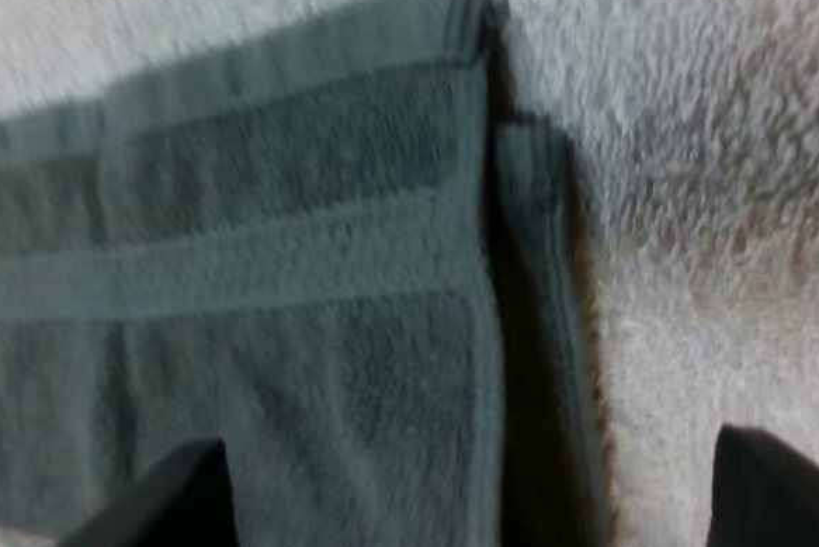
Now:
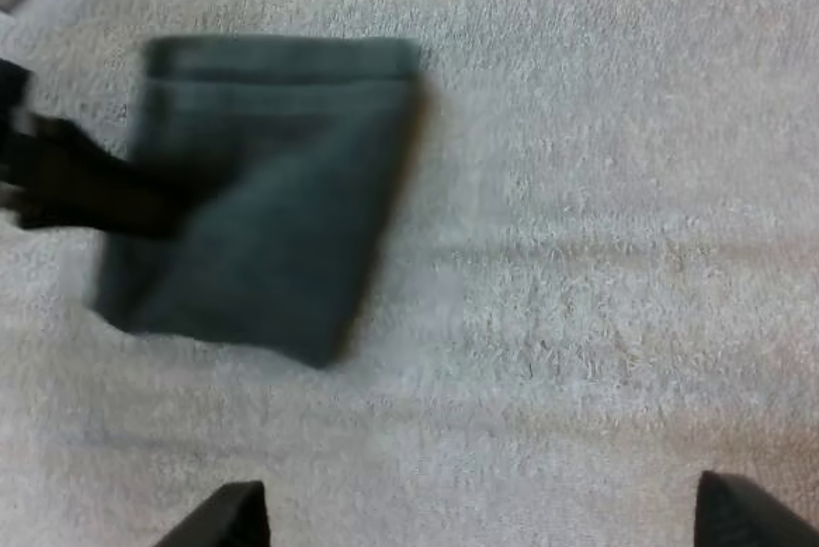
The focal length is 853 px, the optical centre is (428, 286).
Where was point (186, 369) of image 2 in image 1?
out of view
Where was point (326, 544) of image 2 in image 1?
out of view
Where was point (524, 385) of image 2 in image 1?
out of view
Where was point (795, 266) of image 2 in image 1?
out of view
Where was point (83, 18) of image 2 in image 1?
out of view
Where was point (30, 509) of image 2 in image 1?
out of view
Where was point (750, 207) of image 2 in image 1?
out of view
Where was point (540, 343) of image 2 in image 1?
out of view
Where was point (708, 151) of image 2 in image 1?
out of view
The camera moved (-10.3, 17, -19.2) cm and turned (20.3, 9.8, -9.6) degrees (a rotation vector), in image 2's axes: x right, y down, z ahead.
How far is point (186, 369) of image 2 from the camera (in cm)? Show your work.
In image 1: out of view, so can't triangulate
Estimated depth ≈ 41.1 cm
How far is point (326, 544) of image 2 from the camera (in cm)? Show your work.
In image 1: out of view, so can't triangulate
Estimated depth ≈ 36.1 cm
